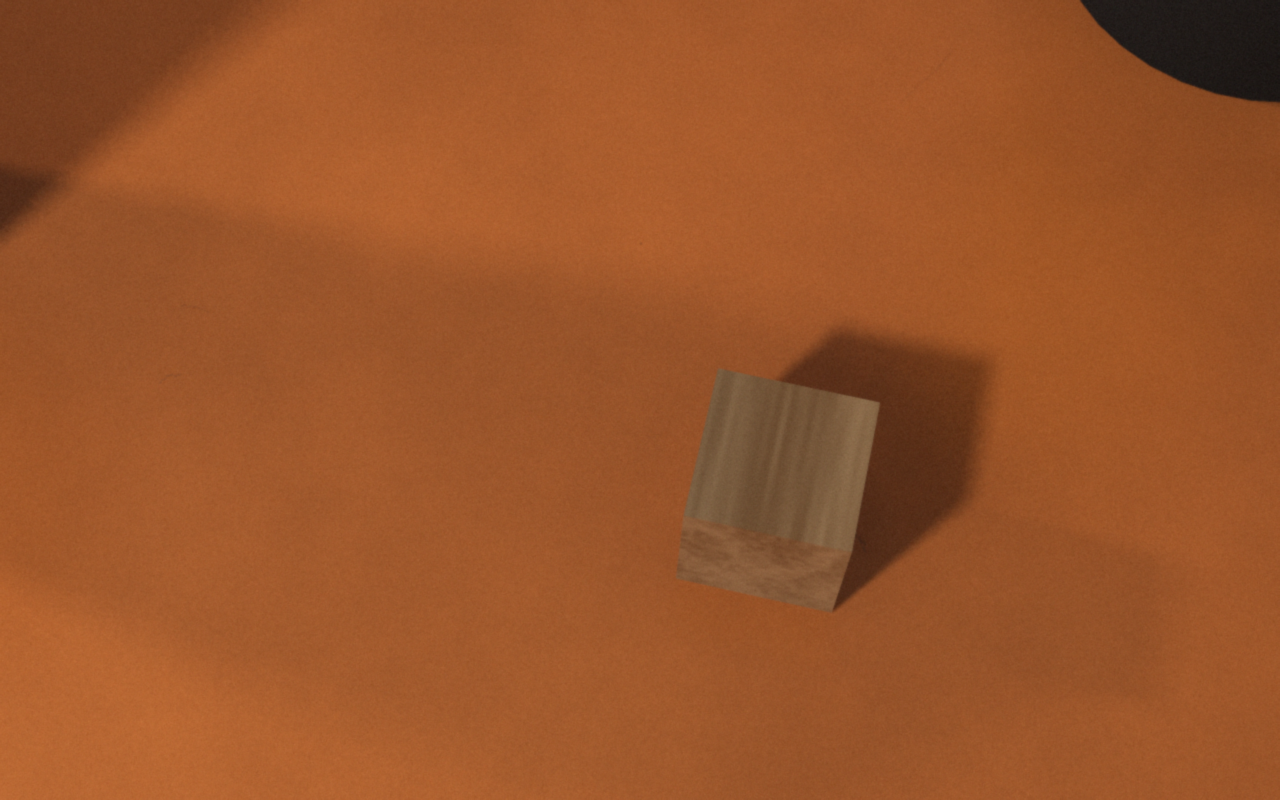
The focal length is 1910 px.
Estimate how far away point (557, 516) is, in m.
0.316
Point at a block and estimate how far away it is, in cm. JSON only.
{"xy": [776, 490], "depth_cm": 29.1}
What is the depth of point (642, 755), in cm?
29.8
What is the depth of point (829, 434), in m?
0.295
